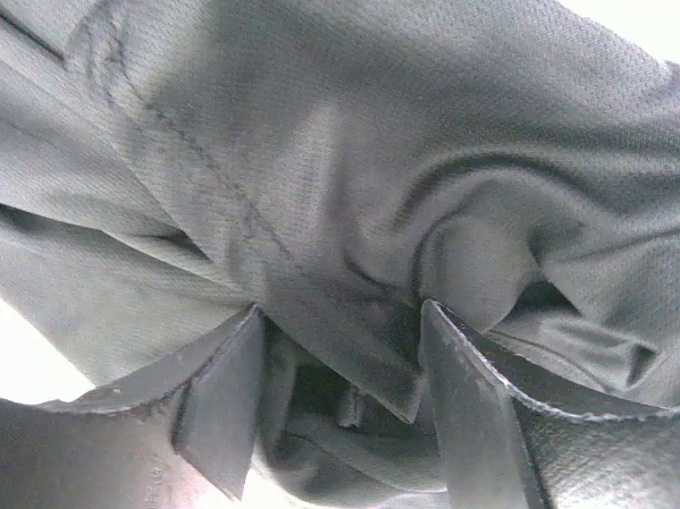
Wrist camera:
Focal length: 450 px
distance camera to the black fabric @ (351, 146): 11.7 centimetres
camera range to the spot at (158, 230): 13.2 centimetres
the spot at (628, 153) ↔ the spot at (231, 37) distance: 10.0 centimetres
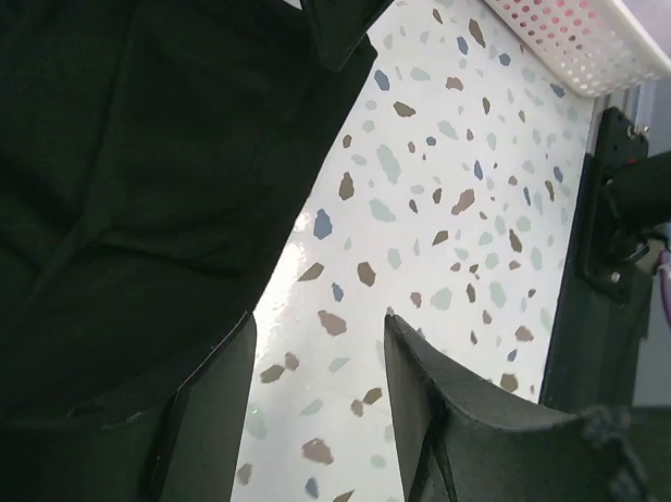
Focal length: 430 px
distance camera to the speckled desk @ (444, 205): 31.1 centimetres
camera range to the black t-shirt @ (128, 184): 20.9 centimetres
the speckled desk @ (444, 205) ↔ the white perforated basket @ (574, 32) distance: 19.3 centimetres
